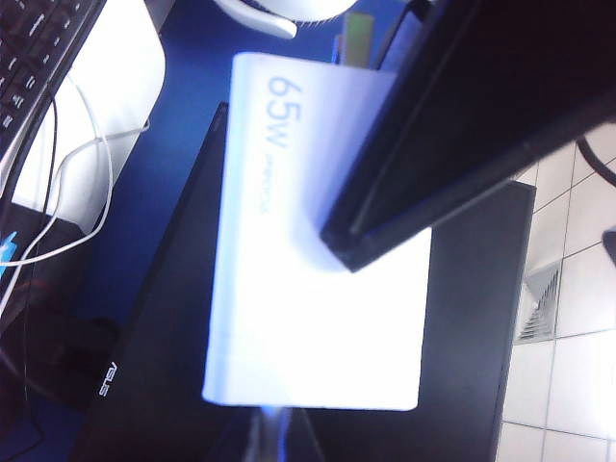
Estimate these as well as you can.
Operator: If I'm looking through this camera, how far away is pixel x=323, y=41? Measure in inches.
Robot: 28.8 inches
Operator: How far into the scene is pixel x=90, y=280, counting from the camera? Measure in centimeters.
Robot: 60.1 centimeters
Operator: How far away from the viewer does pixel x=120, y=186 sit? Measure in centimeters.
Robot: 64.1 centimeters
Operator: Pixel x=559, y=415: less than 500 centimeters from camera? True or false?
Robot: true
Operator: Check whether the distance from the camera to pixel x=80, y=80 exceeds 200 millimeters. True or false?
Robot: true
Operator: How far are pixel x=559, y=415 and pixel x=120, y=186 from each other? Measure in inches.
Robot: 105.5 inches
